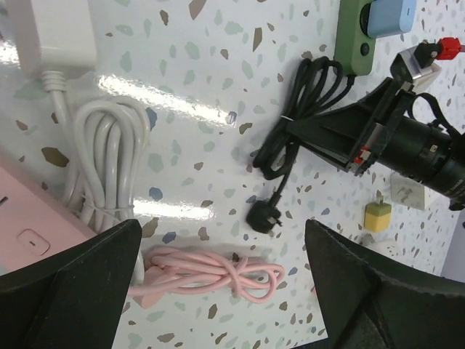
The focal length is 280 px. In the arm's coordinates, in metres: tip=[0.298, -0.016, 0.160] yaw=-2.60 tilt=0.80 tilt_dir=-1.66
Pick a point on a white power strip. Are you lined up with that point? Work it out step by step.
White power strip: pixel (54, 33)
Where the gripper would land, going straight down: (145, 172)
Error right in the image ~ -0.064 m
Error up in the image ~ 0.101 m
Image right, in the arm's axes = (cos(yaw), sin(yaw)) = (cos(-2.60), sin(-2.60)) = (-0.857, -0.516)
Image up, in the arm's axes = (-sin(yaw), cos(yaw)) = (0.516, -0.857)
Move = error right * image right + error up * image up = -0.064 * (-0.857, -0.516) + 0.101 * (0.516, -0.857) = (0.107, -0.054) m
Goal = tip + move = (0.298, -0.016) + (0.107, -0.054) = (0.405, -0.070) m
Distance to move = sqrt(0.107**2 + (-0.054)**2) = 0.120 m
Lined up (within 0.02 m)? 0.120 >= 0.02, so no
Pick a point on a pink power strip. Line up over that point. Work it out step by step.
Pink power strip: pixel (29, 233)
Where the gripper would land, going straight down: (145, 172)
Error right in the image ~ -0.091 m
Error up in the image ~ -0.017 m
Image right, in the arm's axes = (cos(yaw), sin(yaw)) = (cos(-2.60), sin(-2.60)) = (-0.857, -0.516)
Image up, in the arm's axes = (-sin(yaw), cos(yaw)) = (0.516, -0.857)
Move = error right * image right + error up * image up = -0.091 * (-0.857, -0.516) + (-0.017) * (0.516, -0.857) = (0.069, 0.062) m
Goal = tip + move = (0.298, -0.016) + (0.069, 0.062) = (0.367, 0.046) m
Distance to move = sqrt(0.069**2 + 0.062**2) = 0.093 m
Lined up before moving (within 0.02 m)? 0.093 >= 0.02, so no
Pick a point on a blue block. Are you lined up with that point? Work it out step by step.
Blue block: pixel (390, 16)
Where the gripper would land, going straight down: (145, 172)
Error right in the image ~ 0.276 m
Error up in the image ~ 0.169 m
Image right, in the arm's axes = (cos(yaw), sin(yaw)) = (cos(-2.60), sin(-2.60)) = (-0.857, -0.516)
Image up, in the arm's axes = (-sin(yaw), cos(yaw)) = (0.516, -0.857)
Move = error right * image right + error up * image up = 0.276 * (-0.857, -0.516) + 0.169 * (0.516, -0.857) = (-0.149, -0.287) m
Goal = tip + move = (0.298, -0.016) + (-0.149, -0.287) = (0.149, -0.303) m
Distance to move = sqrt((-0.149)**2 + (-0.287)**2) = 0.323 m
Lined up (within 0.02 m)? 0.323 >= 0.02, so no
